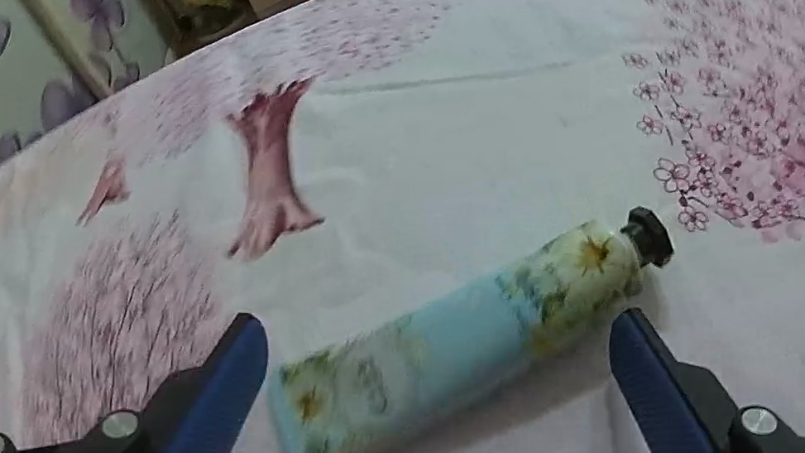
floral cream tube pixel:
(x=452, y=347)
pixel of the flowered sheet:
(x=527, y=82)
